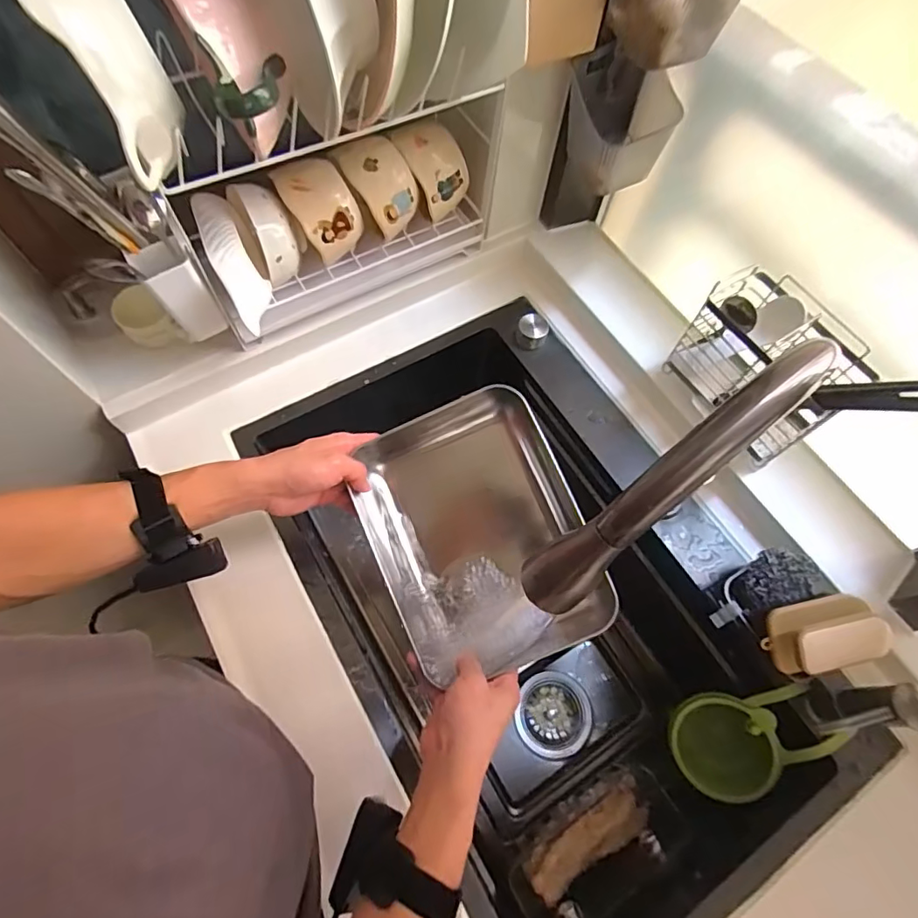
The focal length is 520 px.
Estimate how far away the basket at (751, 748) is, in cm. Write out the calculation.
Opposite edges: (668, 733), (854, 733)
Real span across the line of sight ≈ 20.5 cm
Apparent span = 854 - 668 = 186 px
Distance = focal length * real span / apparent span = 520 * 20.5 / 186 = 57.3 cm
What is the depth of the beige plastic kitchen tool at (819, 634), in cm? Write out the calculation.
Opposite edges: (766, 650), (885, 620)
Real span across the line of sight ≈ 11.6 cm
Apparent span = sqrt((885 - 766)^2 + (650 - 620)^2) = 123 px
Distance = focal length * real span / apparent span = 520 * 11.6 / 123 = 49.0 cm
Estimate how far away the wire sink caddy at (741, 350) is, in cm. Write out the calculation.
Opposite edges: (711, 288), (824, 422)
Real span across the line of sight ≈ 19.1 cm
Apparent span = sqrt((824 - 711)^2 + (422 - 288)^2) = 175 px
Distance = focal length * real span / apparent span = 520 * 19.1 / 175 = 56.8 cm
